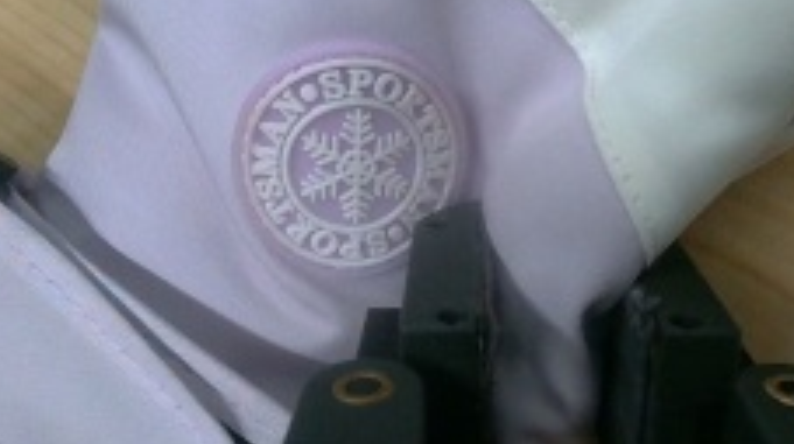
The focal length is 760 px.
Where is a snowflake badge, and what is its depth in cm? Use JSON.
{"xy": [351, 166], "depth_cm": 8.9}
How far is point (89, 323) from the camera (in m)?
0.09
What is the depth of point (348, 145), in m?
0.09
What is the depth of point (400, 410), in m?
0.07
